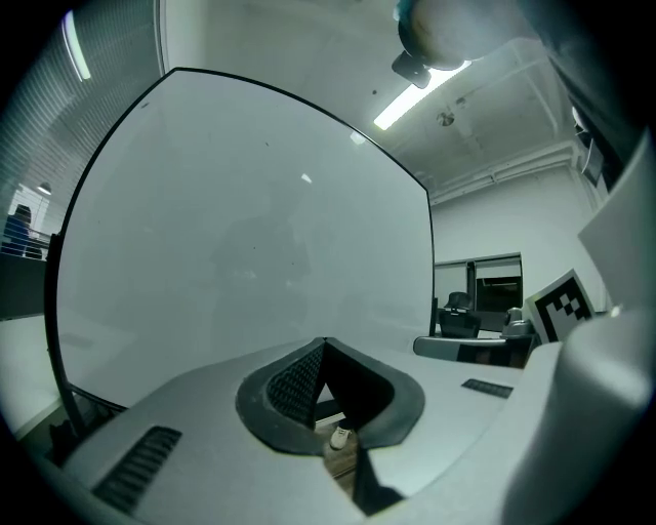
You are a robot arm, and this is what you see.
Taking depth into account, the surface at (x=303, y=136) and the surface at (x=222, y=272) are 372mm apart.
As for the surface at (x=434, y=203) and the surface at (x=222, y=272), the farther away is the surface at (x=434, y=203).
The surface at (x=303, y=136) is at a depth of 331mm.
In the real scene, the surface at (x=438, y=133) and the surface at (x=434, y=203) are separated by 1098mm, point to point.
